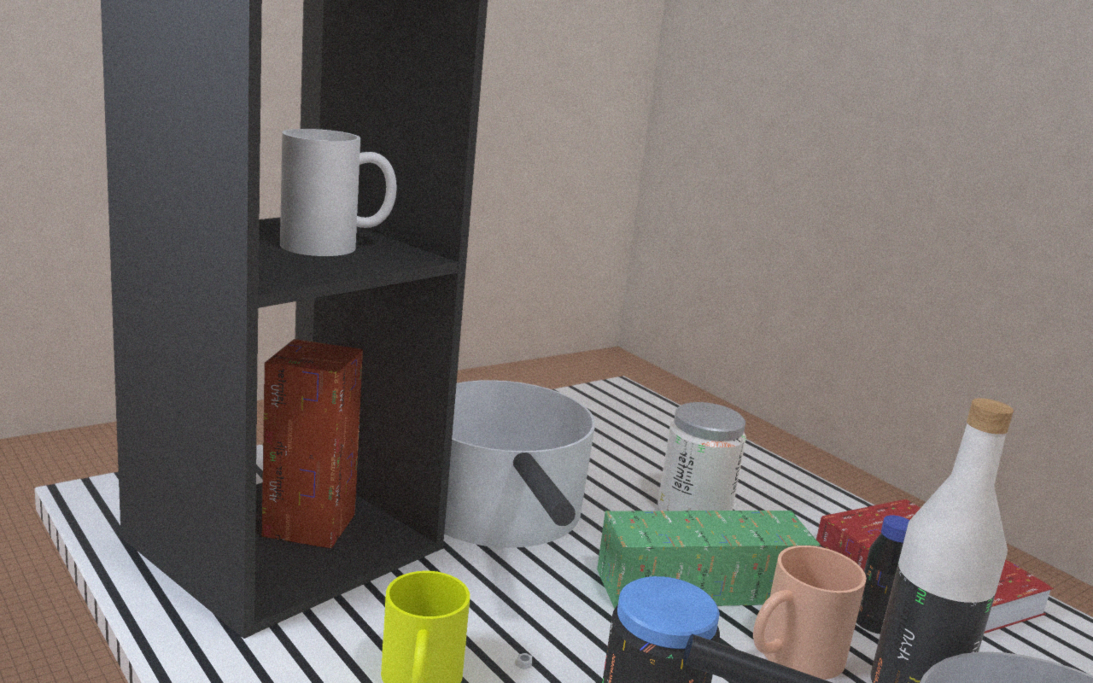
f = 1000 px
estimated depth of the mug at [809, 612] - 89 cm
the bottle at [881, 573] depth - 97 cm
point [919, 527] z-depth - 80 cm
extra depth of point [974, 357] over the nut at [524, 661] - 234 cm
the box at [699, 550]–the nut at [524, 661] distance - 21 cm
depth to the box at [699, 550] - 98 cm
